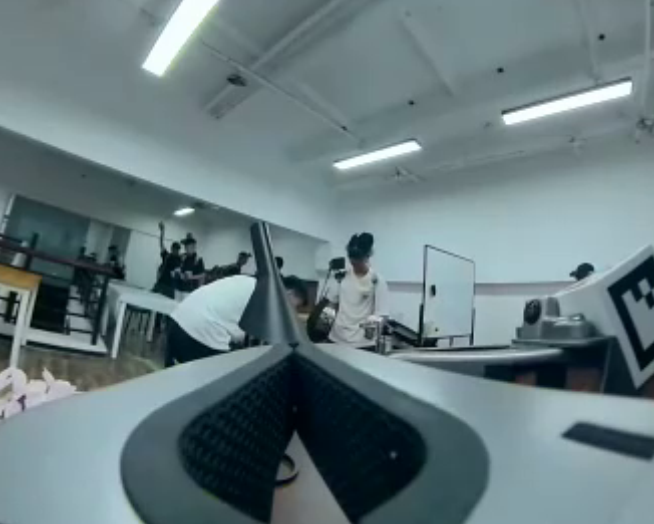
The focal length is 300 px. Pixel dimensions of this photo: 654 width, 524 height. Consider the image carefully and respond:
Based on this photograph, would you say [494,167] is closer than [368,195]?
Yes

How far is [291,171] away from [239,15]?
108.15 inches

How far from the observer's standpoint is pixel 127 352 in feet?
10.452

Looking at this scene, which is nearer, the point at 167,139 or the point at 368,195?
the point at 167,139

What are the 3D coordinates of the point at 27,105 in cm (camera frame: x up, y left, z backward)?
(158.0, 330.5, -208.3)

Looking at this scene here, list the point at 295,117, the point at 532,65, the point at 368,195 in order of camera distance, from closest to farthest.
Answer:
the point at 532,65
the point at 295,117
the point at 368,195

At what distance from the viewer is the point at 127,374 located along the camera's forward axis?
253.9 centimetres

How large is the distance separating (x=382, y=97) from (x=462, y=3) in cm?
148.9

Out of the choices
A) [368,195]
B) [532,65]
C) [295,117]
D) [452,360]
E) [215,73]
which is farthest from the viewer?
[368,195]

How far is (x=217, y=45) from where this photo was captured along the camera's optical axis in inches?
103.87

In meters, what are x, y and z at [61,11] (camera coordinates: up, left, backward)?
(2.647, 2.908, -1.826)

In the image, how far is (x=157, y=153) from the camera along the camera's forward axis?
329.7 cm

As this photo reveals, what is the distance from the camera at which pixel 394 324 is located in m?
3.783

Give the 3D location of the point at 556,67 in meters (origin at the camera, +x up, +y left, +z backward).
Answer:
(1.751, -2.334, -2.251)

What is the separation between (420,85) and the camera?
299.6 centimetres

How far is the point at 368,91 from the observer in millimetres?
3209

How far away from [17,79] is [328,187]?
4951 millimetres

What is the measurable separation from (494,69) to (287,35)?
2.150 metres

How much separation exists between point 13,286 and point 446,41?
4320 millimetres

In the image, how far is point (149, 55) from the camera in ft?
6.112

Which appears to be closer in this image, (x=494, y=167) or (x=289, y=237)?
(x=494, y=167)

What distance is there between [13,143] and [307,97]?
584.3cm

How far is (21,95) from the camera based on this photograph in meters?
2.009
